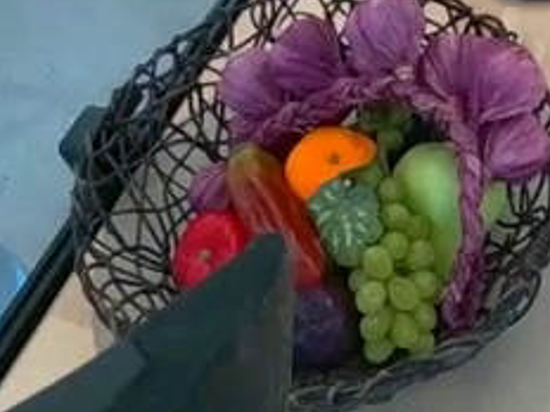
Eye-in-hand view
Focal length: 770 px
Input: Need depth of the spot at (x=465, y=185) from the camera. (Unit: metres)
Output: I'd say 0.437 m.
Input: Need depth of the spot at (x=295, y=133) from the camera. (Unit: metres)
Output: I'd say 0.550 m.
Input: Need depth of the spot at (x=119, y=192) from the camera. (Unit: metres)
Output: I'd say 0.604 m.
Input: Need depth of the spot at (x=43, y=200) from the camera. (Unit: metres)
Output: I'd say 1.765 m.
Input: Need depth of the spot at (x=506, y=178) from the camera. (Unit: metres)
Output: I'd say 0.447 m.
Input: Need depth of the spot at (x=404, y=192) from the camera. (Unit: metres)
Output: I'd say 0.491 m.
